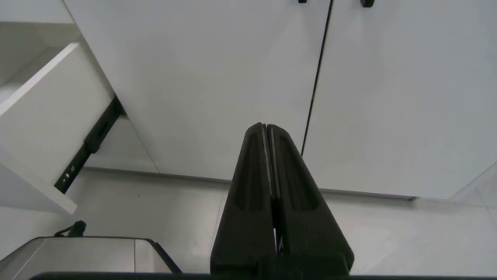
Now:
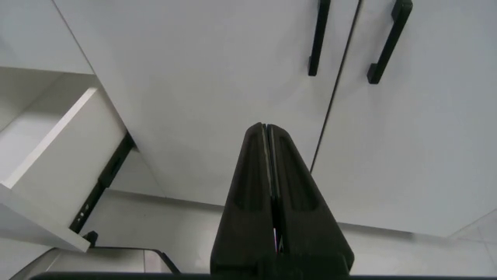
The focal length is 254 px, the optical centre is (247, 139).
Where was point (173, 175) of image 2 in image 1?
[165, 146]
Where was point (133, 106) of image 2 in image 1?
[119, 61]
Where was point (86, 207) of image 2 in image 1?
[72, 168]
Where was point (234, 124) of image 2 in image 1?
[224, 77]
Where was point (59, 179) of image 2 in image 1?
[40, 133]
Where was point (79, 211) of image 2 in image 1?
[64, 172]
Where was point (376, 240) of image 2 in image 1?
[376, 209]
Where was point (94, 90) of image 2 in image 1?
[75, 45]
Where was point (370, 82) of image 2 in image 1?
[364, 5]
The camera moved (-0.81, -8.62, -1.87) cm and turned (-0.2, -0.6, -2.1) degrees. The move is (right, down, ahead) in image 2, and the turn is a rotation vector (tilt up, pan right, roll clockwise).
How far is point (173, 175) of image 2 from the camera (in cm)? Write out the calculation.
In image 1: (165, 146)
Lens distortion: small
Corrected for the turn = (165, 146) rotated by (0.2, 0.6, 2.1) degrees = (168, 142)
Parallax in y = 142 − 175 = -33 px
Pixels from centre = 142 − 139 = 3 px
Depth = (focal length × move down − pixels from centre × move ahead) ÷ parallax = (254 × (-8.62) − 3 × (-1.87)) ÷ (-33) = (-2189.48 − (-5.61)) ÷ (-33) = -2183.87 ÷ (-33) = 66.2 cm
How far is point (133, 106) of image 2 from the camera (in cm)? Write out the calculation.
In image 1: (119, 61)
Lens distortion: small
Corrected for the turn = (119, 61) rotated by (0.2, 0.6, 2.1) degrees = (125, 56)
Parallax in y = 56 − 106 = -50 px
Pixels from centre = 56 − 139 = -83 px
Depth = (focal length × move down − pixels from centre × move ahead) ÷ parallax = (254 × (-8.62) − (-83) × (-1.87)) ÷ (-50) = (-2189.48 − 155.21) ÷ (-50) = -2344.69 ÷ (-50) = 46.9 cm
